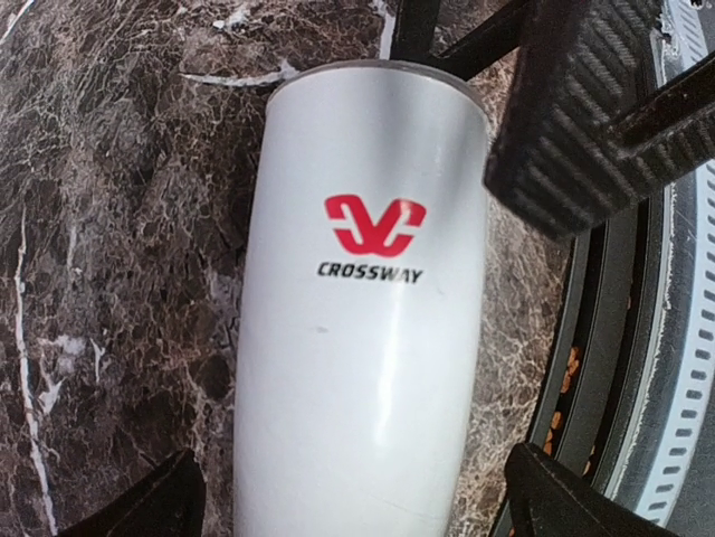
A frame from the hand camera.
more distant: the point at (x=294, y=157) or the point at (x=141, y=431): point at (x=141, y=431)
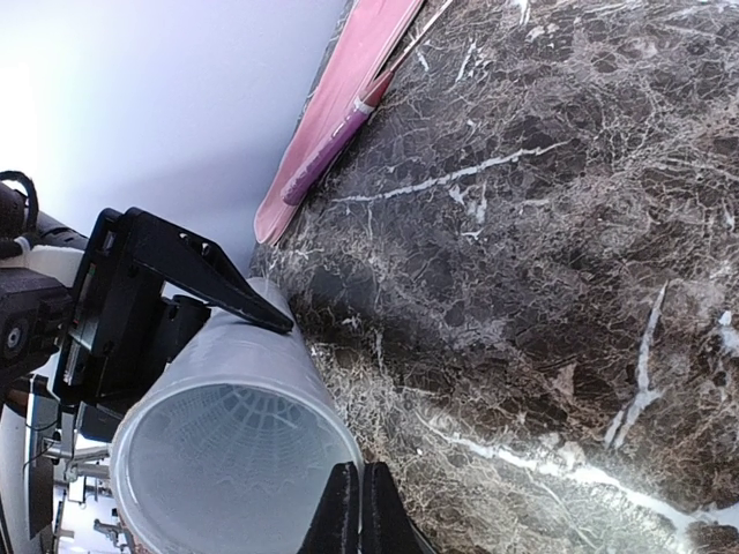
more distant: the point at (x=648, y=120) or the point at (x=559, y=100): point at (x=559, y=100)
